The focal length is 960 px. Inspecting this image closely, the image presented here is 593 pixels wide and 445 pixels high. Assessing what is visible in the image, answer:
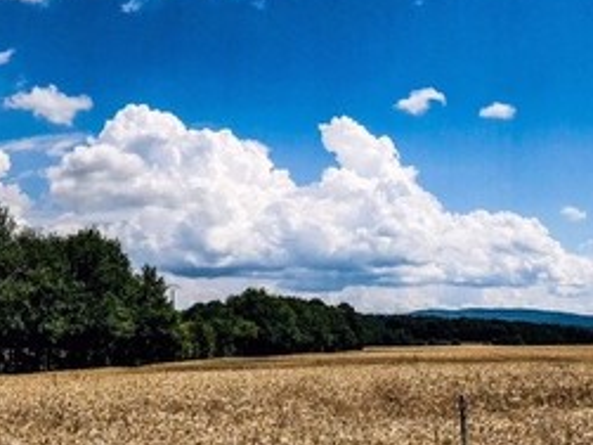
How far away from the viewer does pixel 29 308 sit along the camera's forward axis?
3215 inches

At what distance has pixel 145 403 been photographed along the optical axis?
33.0 meters

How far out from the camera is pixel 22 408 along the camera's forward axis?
3157 centimetres

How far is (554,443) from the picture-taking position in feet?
41.6

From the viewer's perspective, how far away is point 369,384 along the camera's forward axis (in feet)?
124

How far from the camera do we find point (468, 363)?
2564 inches

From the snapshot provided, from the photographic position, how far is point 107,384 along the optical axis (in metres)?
45.4

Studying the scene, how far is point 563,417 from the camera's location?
16.7 meters
